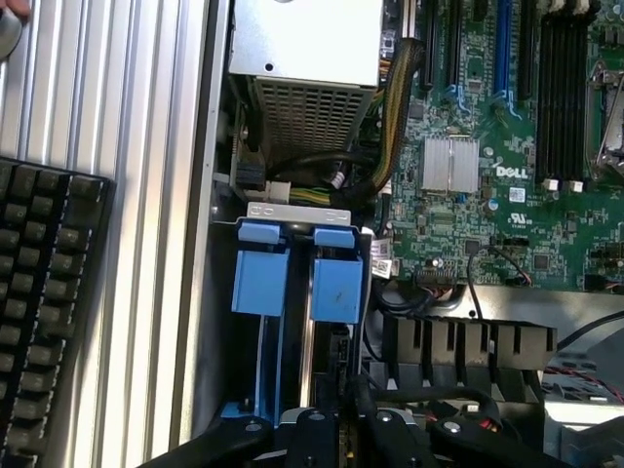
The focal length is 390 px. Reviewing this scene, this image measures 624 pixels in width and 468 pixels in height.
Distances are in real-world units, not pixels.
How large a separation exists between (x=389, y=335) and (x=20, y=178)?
0.282 m

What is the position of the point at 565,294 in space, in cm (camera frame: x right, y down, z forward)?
(21.0, 4.7, 31.3)

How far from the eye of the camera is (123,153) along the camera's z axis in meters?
0.317

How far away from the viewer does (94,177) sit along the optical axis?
29.1 centimetres

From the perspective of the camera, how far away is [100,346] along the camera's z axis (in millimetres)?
308

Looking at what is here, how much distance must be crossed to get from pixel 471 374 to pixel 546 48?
0.272 m

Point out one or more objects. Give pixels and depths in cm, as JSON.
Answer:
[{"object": "black keyboard", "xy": [44, 293], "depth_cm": 27.5}, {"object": "green board", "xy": [468, 225], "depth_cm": 30.4}, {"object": "silver-ribbed table", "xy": [147, 147], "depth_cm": 31.8}]

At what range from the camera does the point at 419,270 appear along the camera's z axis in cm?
29.8

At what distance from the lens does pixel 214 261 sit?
0.157 m

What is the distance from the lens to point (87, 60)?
0.319m

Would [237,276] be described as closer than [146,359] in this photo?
Yes

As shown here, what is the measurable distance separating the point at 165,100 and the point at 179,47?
0.048 meters

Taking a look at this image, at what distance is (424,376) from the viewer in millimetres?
223

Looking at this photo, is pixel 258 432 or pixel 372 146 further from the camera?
pixel 372 146

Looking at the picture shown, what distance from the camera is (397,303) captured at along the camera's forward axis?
0.294m

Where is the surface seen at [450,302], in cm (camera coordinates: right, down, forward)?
(11.3, 5.2, 31.0)

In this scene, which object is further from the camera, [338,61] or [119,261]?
[119,261]

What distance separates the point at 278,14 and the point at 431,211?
19.5 cm
